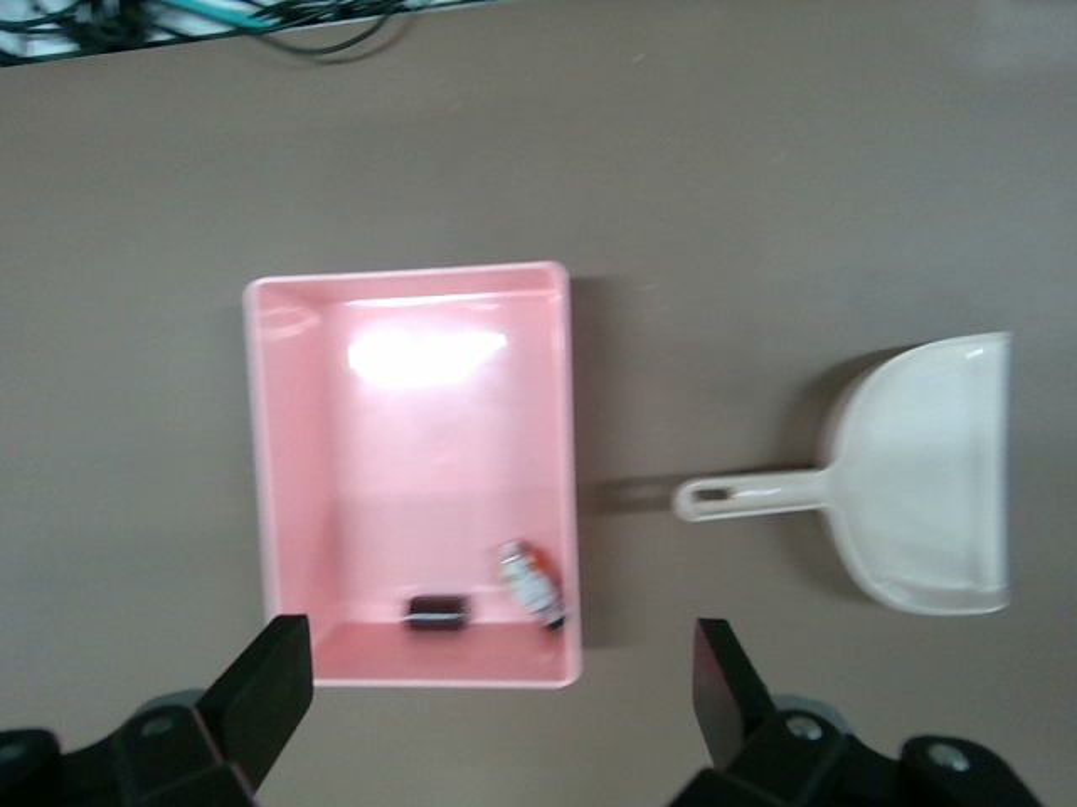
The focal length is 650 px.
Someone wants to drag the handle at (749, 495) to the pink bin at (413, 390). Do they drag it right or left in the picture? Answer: Left.
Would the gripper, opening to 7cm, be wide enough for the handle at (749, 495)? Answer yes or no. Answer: Yes.
